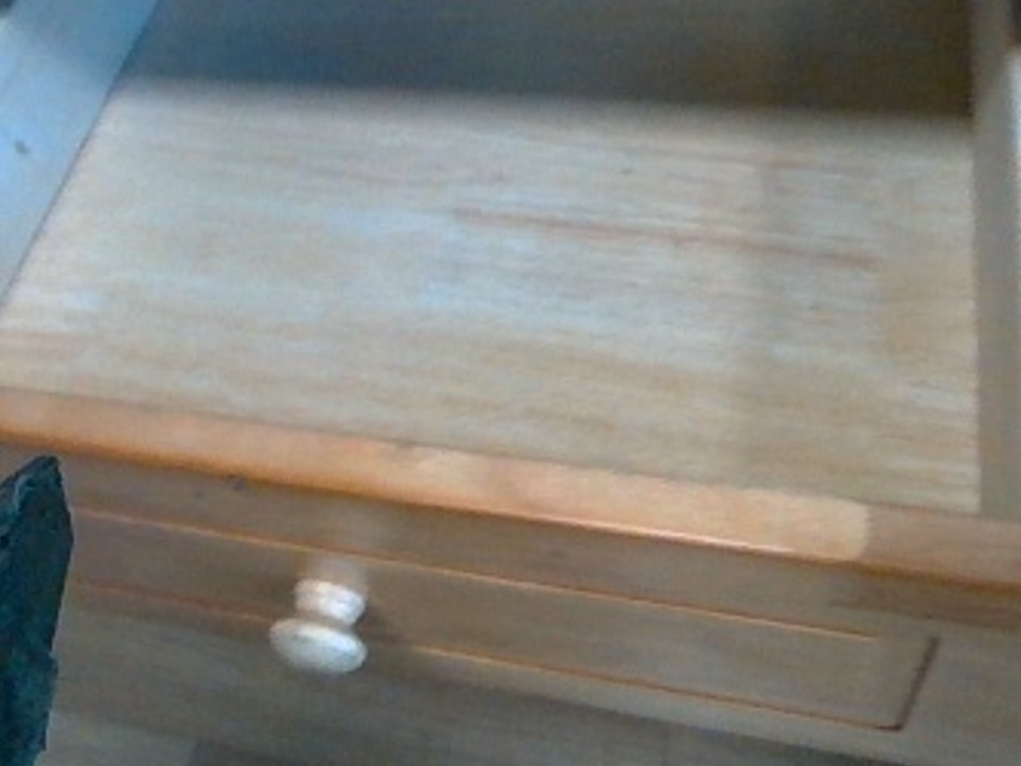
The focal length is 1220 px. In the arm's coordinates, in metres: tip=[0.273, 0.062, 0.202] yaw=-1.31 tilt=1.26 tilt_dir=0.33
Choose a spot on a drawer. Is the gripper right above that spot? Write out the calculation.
Drawer: pixel (473, 268)
Spot straight below the gripper: below the picture
Offset right in the picture ≈ -0.047 m
Offset up in the picture ≈ 0.218 m
Picture right, in the arm's axes = (cos(yaw), sin(yaw)) = (cos(-1.31), sin(-1.31)) = (0.258, -0.966)
Picture up, in the arm's axes = (-sin(yaw), cos(yaw)) = (0.966, 0.258)
Move = offset right × picture right + offset up × picture up = -0.047 × (0.258, -0.966) + 0.218 × (0.966, 0.258) = (0.198, 0.102) m
Target = tip + move = (0.273, 0.062) + (0.198, 0.102) = (0.471, 0.164) m
Length of the move = √(0.198² + 0.102²) = 0.223 m
Lined up (within 0.02 m)? 0.223 ≥ 0.02, so no
